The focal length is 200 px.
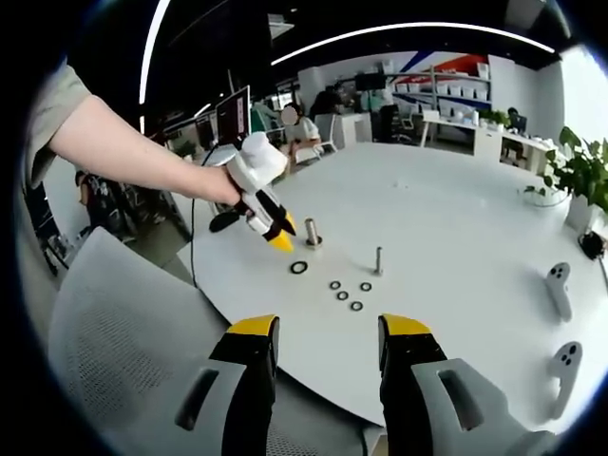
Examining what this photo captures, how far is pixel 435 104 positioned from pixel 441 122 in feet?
9.099

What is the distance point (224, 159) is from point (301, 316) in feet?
1.972

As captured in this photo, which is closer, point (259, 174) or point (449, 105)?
point (259, 174)

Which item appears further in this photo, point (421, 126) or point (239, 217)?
point (421, 126)

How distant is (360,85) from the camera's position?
3.355 m

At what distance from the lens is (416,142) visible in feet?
12.840

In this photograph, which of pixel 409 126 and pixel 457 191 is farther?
pixel 409 126

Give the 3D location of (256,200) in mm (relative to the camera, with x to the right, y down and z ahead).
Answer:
(-97, -43, 296)

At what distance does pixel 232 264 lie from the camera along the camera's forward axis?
42.2cm

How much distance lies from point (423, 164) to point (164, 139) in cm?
554.0

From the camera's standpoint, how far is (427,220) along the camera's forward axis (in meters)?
0.430

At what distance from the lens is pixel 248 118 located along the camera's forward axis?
63.8 cm

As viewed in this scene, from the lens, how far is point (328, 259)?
0.388 meters

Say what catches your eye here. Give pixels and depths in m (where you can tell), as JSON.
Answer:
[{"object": "thick stud", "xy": [312, 231], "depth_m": 0.399}, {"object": "grey mesh chair", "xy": [114, 323]}, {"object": "large washer", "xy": [299, 267], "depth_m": 0.383}]

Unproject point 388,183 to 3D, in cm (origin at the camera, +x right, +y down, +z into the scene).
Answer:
(22.6, -15.0, 62.9)

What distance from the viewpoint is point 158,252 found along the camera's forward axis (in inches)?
79.65

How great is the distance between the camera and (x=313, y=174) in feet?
2.649

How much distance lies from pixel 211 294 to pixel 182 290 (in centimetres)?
6.4
